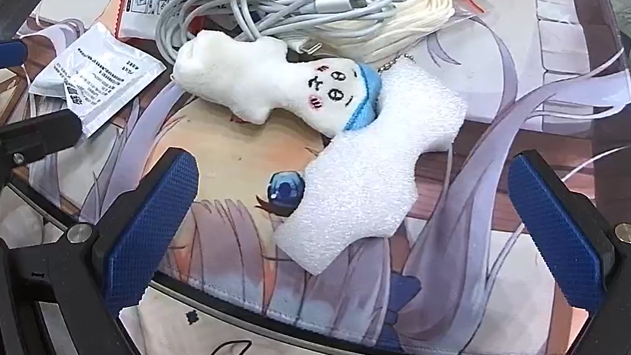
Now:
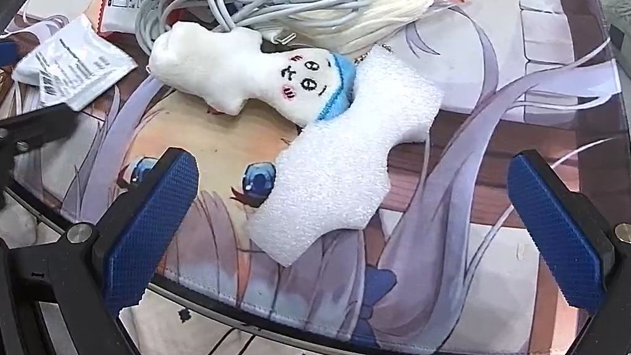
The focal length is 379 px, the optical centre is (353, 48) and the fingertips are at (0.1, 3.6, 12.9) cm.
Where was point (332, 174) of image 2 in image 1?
[361, 184]
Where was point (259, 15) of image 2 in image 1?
[284, 24]
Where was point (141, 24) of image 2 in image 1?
[161, 31]
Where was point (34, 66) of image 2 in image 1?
[54, 77]
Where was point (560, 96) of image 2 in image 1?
[576, 106]
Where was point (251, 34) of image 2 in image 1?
[276, 43]
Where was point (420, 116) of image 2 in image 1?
[447, 127]
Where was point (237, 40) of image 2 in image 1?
[261, 49]
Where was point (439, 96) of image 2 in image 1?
[464, 107]
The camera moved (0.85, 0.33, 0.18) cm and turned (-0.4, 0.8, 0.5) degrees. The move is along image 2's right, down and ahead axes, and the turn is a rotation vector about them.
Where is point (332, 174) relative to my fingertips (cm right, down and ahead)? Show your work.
Match in image 1: (361, 184)
Lens distortion: small
With the camera's turn undone = (361, 184) rotated by (0.4, -0.8, -0.5) degrees = (357, 181)
Disparity in x = 357 - 332 = 25 px
Pixels from centre = 357 - 353 = 4 px
Depth = (focal length * move right - pixels from centre * move ahead) / disparity = (379 * 0.85 - 4 * 0.18) / 25 = (322.15 - 0.72) / 25 = 321.43 / 25 = 12.9 cm
Right of the camera = (x - centre x) * depth / focal length = (332 - 353) * 12.9 / 379 = -0.7 cm
Down from the camera = (y - centre y) * depth / focal length = (174 - 48) * 12.9 / 379 = 4.3 cm
Offset = (right, down, depth) - fingertips = (-0.7, 4.3, 12.9) - (0.1, 3.6, 12.9) = (-0.8, 0.7, 0.0) cm
Would the fingertips close on that exact spot? yes
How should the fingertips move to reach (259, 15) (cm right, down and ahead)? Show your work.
Match in image 1: (284, 24)
Lens distortion: too large to triangulate
Estimated depth ~ 16.1 cm
Right of the camera = (x - centre x) * depth / focal length = (259 - 353) * 16.1 / 379 = -4.0 cm
Down from the camera = (y - centre y) * depth / focal length = (15 - 48) * 16.1 / 379 = -1.4 cm
Offset = (right, down, depth) - fingertips = (-4.0, -1.4, 16.1) - (0.1, 3.6, 12.9) = (-4.1, -5.0, 3.2) cm
Would the fingertips close on that exact spot? no
